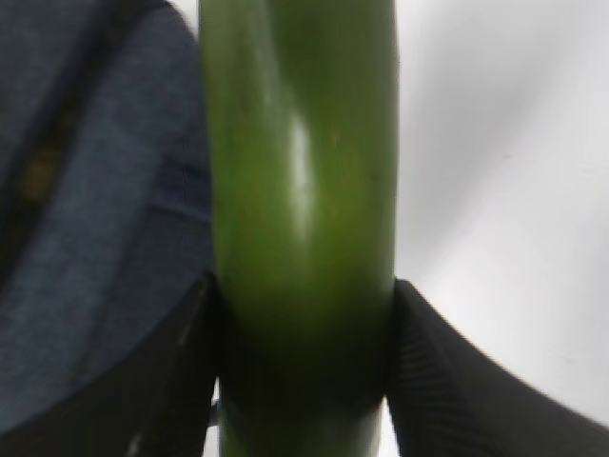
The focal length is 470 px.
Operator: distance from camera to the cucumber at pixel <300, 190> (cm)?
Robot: 8.6
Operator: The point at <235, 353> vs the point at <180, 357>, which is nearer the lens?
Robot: point at <180, 357>
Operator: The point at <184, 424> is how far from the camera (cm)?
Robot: 8.0
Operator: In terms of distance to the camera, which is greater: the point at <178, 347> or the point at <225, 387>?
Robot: point at <225, 387>
